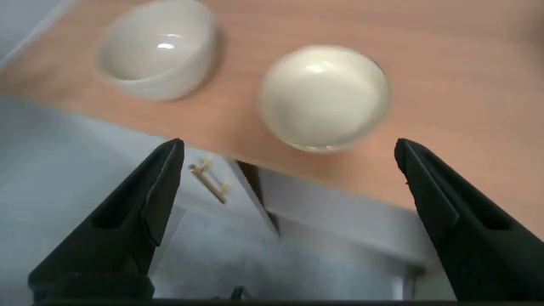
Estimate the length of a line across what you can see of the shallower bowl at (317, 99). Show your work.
Actual size ~ 14.0 cm
Edge pixels: (258, 99), (389, 99)
Apparent size = 389 - 258 = 131 px
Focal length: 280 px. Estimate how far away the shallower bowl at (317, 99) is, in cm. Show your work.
Depth = focal length * actual size / apparent size = 280 * 14.0 / 131 = 29.9 cm
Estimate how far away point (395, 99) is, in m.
0.30
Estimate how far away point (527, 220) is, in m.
0.22
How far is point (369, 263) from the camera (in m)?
0.85
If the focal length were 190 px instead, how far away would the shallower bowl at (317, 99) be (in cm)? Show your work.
Depth = focal length * actual size / apparent size = 190 * 14.0 / 131 = 20.3 cm
